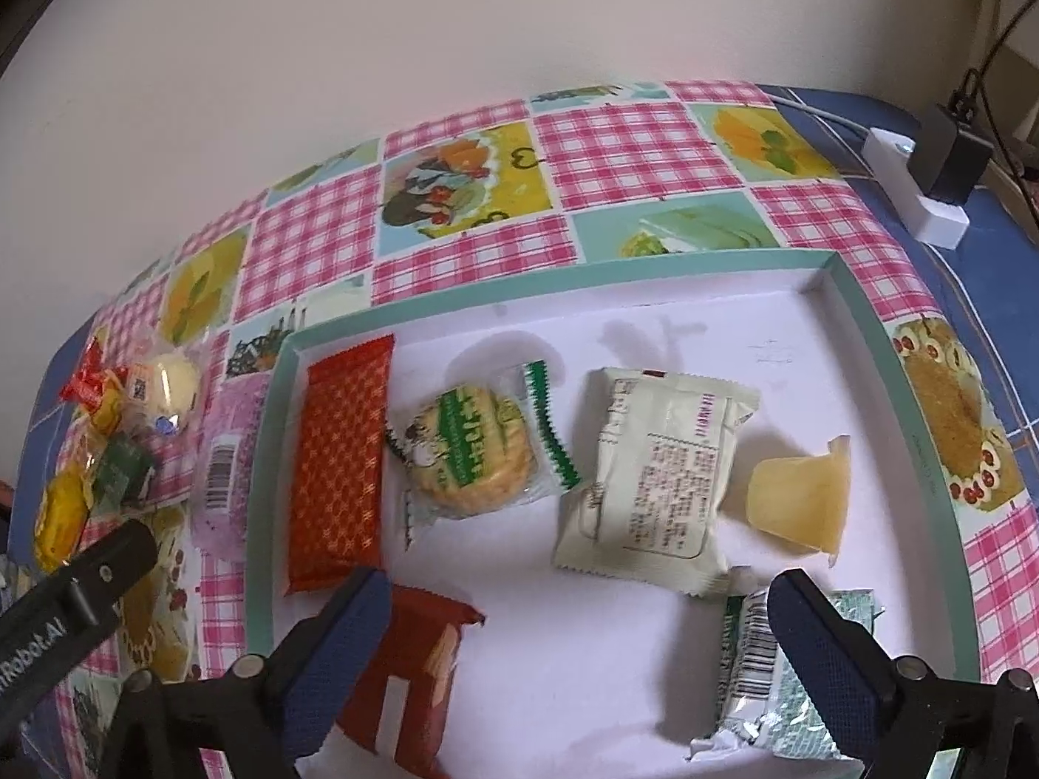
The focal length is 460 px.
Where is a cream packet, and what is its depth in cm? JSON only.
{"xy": [656, 477], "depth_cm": 16.2}
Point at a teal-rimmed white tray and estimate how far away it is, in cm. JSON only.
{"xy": [907, 433], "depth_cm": 16.1}
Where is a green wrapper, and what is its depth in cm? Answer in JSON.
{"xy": [471, 447], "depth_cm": 17.0}
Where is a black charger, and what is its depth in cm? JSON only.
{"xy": [929, 189], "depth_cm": 20.6}
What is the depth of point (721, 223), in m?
0.240
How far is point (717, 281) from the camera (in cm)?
20.7
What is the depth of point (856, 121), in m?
0.299
